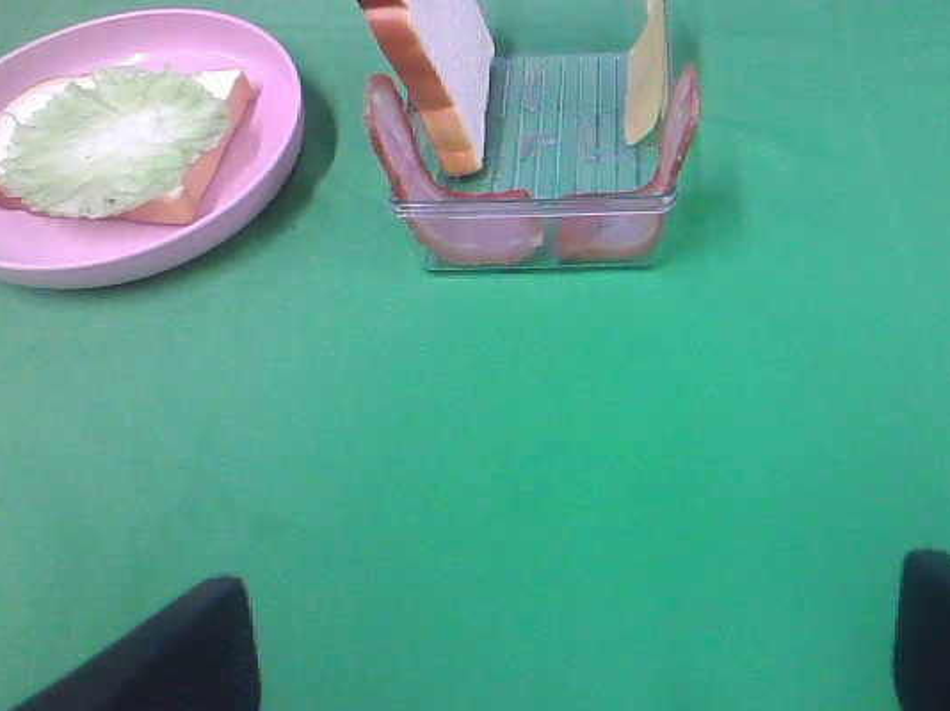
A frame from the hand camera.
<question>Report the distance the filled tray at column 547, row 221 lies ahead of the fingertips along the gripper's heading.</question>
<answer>30.4 centimetres</answer>
